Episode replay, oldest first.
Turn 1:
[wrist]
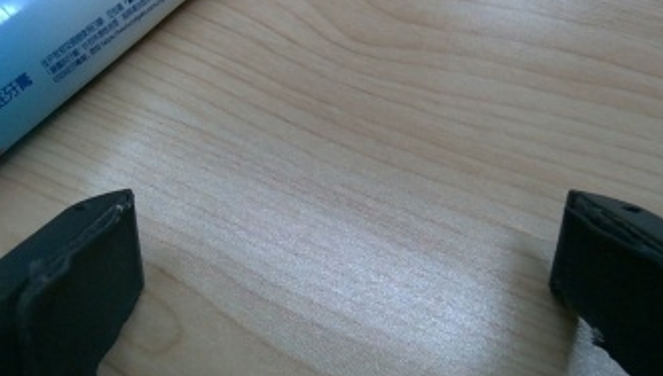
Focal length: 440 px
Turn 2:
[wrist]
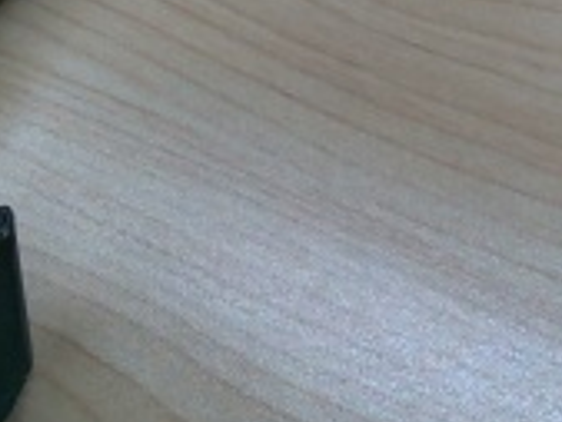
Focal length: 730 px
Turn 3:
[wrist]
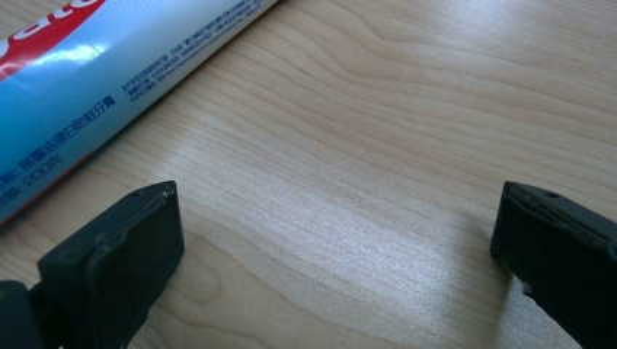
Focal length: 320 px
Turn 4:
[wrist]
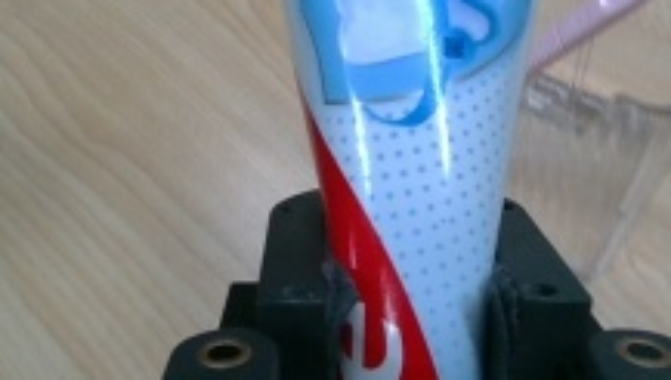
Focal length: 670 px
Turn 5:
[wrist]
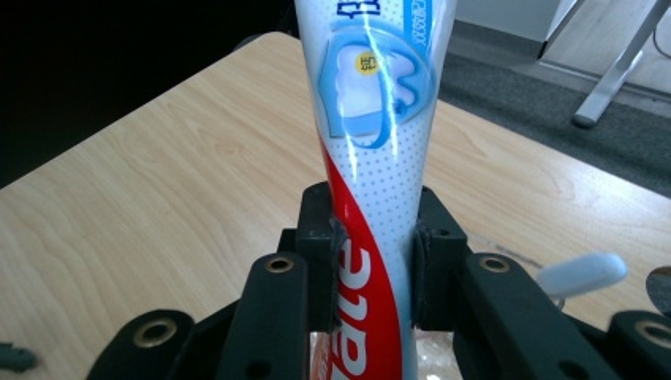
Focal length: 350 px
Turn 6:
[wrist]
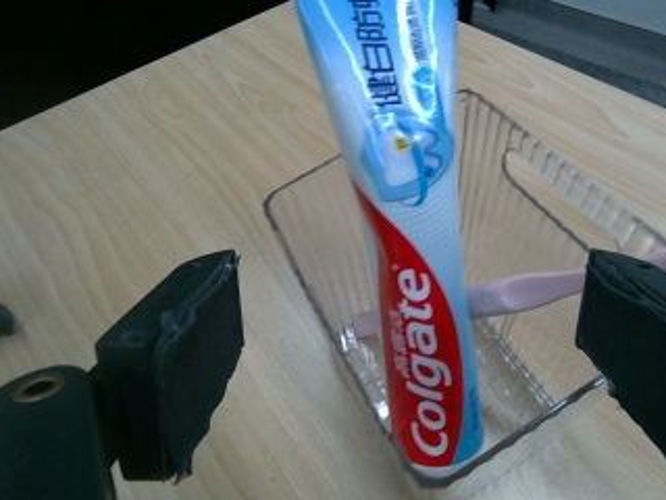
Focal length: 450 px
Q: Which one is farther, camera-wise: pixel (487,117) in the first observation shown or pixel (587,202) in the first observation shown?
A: Pixel (487,117) in the first observation shown.
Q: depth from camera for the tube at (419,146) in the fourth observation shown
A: 78 mm.
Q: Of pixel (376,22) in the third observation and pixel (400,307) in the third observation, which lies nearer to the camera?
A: Pixel (400,307) in the third observation.
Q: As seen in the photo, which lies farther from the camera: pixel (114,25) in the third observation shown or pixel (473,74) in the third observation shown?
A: Pixel (473,74) in the third observation shown.
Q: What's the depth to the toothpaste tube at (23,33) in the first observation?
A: 93 mm.
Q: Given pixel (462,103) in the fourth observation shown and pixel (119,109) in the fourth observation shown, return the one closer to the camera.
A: Pixel (462,103) in the fourth observation shown.
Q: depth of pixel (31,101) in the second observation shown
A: 118 mm.
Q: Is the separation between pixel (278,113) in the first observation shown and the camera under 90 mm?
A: No.
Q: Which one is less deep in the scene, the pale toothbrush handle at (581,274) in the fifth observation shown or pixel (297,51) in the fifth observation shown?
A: The pale toothbrush handle at (581,274) in the fifth observation shown.
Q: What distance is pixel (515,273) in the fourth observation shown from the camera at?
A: 79 mm.
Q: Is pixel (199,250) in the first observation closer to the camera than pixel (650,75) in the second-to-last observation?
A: Yes.
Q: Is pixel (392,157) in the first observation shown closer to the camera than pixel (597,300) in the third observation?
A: No.
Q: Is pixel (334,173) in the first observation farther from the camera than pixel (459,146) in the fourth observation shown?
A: Yes.
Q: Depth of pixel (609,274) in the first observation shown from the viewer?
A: 74 mm.
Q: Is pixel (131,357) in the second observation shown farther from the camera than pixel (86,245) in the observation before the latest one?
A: No.
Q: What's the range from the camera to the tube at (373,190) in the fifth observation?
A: 77 mm.
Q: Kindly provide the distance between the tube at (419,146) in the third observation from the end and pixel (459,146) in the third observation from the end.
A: 5 mm.
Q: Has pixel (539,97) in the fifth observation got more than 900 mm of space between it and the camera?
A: Yes.
